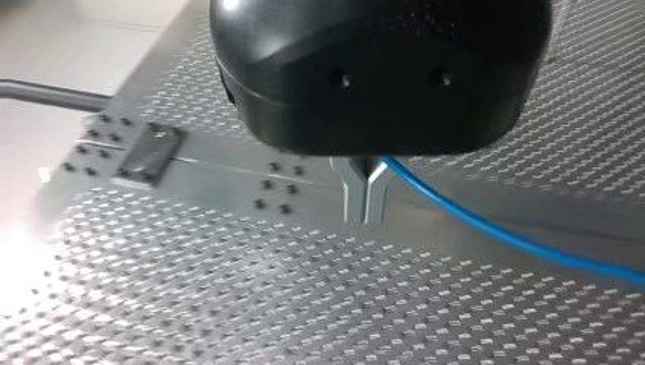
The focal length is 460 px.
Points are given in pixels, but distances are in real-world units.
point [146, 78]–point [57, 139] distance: 1124 mm
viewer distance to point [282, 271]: 470 mm
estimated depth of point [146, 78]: 670 mm
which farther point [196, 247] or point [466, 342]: Point [196, 247]
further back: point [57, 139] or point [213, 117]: Point [57, 139]
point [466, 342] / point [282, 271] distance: 188 mm
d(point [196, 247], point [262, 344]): 131 mm
